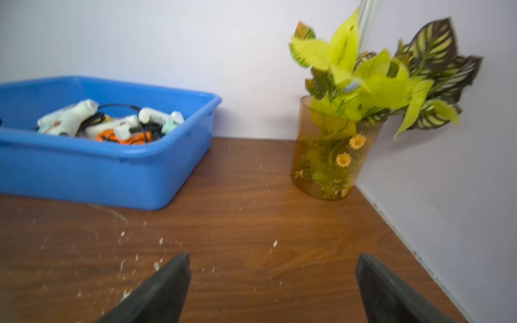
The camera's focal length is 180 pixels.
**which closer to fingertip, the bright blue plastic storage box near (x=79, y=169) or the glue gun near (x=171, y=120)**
bright blue plastic storage box

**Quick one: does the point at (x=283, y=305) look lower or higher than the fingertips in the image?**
lower

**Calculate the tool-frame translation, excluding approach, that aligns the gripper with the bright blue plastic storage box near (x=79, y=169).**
0.265 m to the left; 0.032 m down

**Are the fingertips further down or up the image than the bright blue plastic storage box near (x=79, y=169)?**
down

